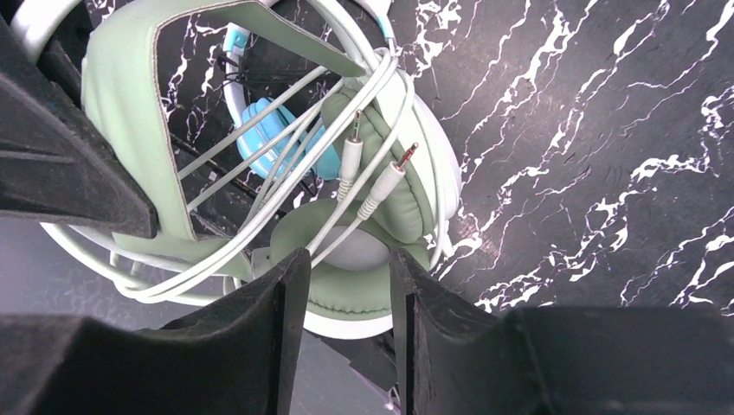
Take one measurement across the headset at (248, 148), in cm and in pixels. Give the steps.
Actual size ≈ 15.9 cm
Opposite edges: (90, 119), (460, 187)
Size in the image = √((460 − 90)² + (187 − 119)²) = 376 px
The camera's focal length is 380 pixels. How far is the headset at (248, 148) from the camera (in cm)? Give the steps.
Depth = focal length × actual size / size in the image = 380 × 15.9 / 376 = 16.1 cm
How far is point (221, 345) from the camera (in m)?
0.069
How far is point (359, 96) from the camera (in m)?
0.166
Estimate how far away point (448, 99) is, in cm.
38.3
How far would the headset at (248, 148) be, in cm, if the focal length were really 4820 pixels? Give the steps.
Depth = focal length × actual size / size in the image = 4820 × 15.9 / 376 = 203.8 cm
